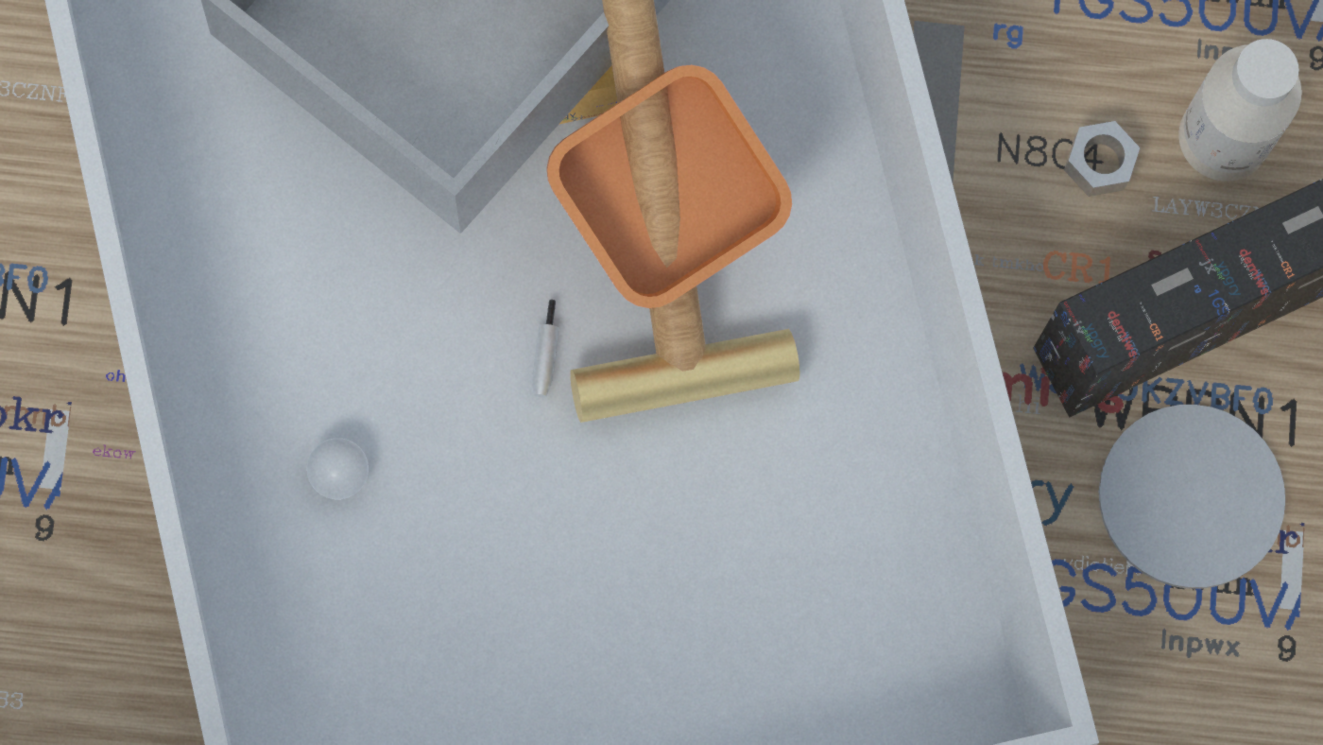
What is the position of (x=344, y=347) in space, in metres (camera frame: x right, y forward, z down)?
(-0.157, 2.081, -0.012)

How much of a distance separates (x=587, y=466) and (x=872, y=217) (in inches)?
7.59

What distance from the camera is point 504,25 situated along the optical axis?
2082 mm

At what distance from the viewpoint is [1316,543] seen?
82.19 inches

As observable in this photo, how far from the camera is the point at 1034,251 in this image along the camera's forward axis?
211.5 cm

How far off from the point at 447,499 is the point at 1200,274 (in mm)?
383

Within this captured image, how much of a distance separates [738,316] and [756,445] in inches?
2.62

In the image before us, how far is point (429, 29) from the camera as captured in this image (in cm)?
208.1

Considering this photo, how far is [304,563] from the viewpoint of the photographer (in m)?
2.055

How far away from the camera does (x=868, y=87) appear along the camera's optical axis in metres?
2.107

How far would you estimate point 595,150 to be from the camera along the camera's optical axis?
2.041m

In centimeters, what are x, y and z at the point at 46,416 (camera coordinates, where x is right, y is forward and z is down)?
(-30.3, 206.8, 2.2)

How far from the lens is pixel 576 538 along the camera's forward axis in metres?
2.065

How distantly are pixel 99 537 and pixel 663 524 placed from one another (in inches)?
10.88

